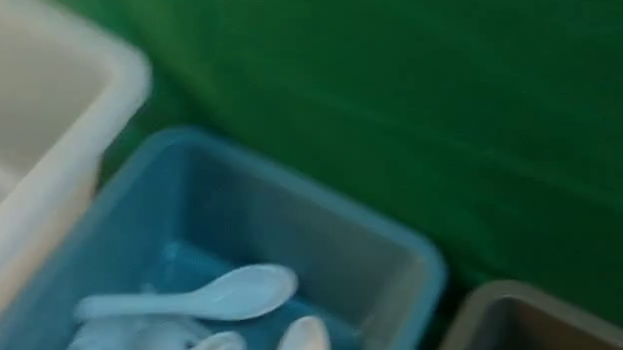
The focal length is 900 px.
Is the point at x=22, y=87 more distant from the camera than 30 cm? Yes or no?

yes

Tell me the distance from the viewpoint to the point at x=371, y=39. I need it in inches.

About 19.5 in from the camera.

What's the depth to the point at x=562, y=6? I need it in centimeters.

Its depth is about 43.5 cm.

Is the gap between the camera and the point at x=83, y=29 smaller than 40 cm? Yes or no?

no

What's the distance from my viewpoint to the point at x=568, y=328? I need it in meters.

About 0.571 m.

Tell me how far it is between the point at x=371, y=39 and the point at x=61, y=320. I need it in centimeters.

I'd say 25.4 cm.

